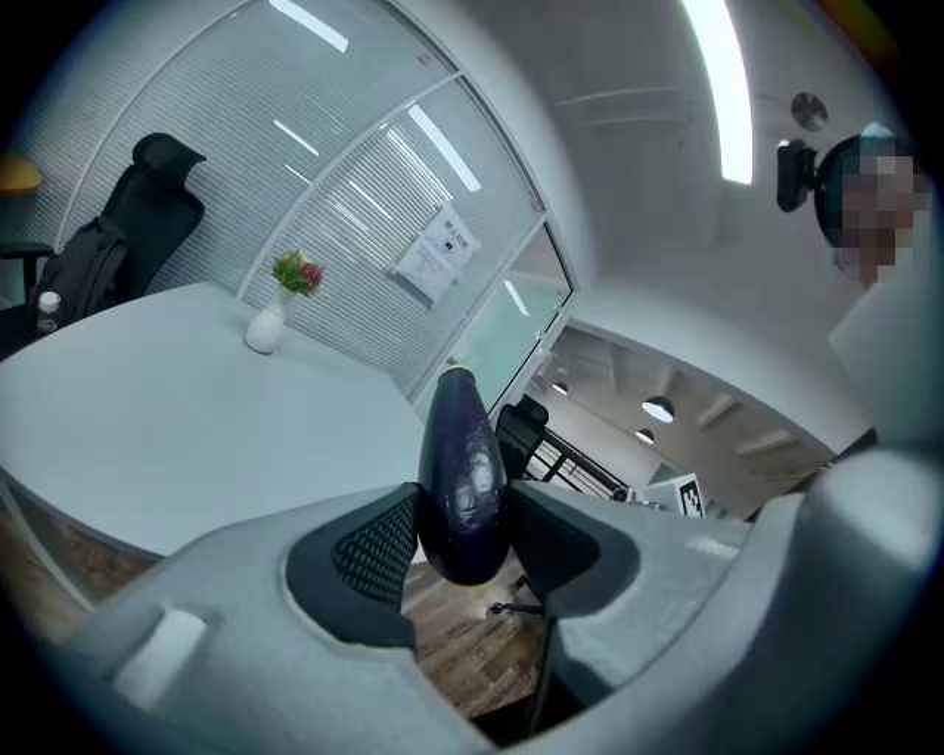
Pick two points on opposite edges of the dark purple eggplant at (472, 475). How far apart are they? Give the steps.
Real size ≈ 4.5 cm
Edge pixels: (419, 477), (505, 475)
Apparent size = √((505 - 419)² + (477 - 475)²) = 86 px
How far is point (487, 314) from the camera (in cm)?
174.8
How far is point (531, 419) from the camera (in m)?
1.87
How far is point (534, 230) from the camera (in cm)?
148.3
